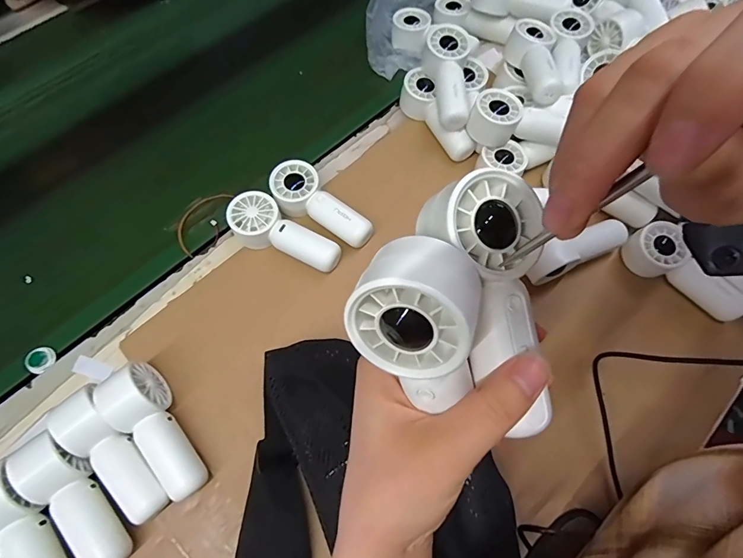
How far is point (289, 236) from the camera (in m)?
0.36
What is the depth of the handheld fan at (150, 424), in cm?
31.0
